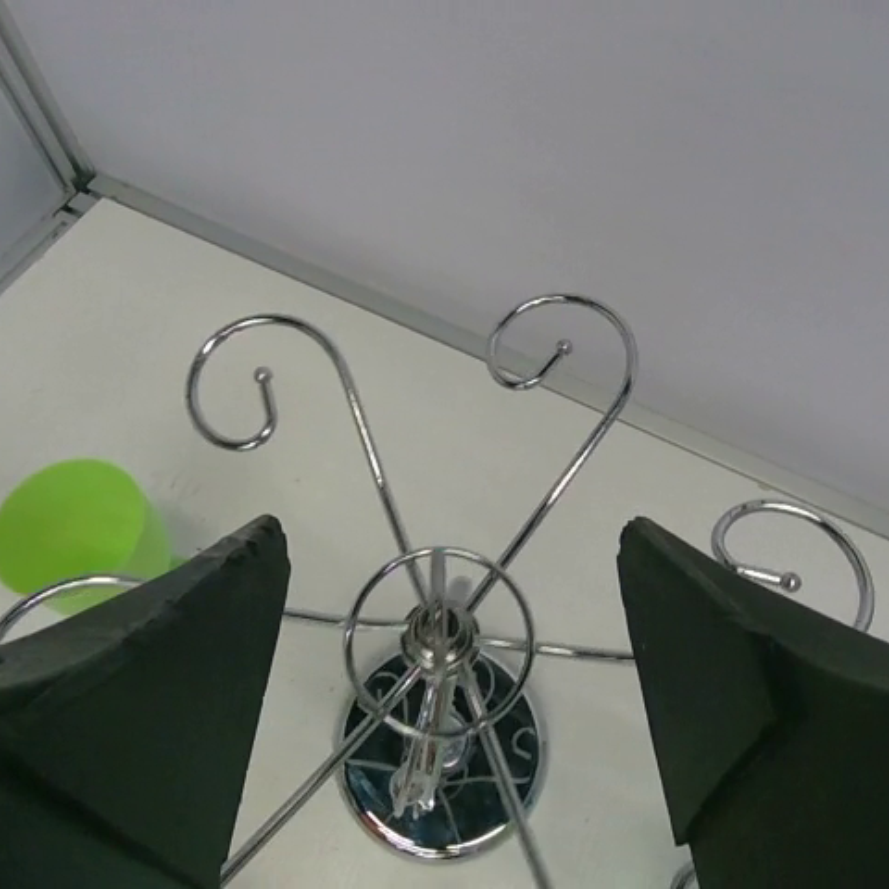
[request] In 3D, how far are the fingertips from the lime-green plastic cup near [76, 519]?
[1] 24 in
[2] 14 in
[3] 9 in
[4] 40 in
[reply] [2] 14 in
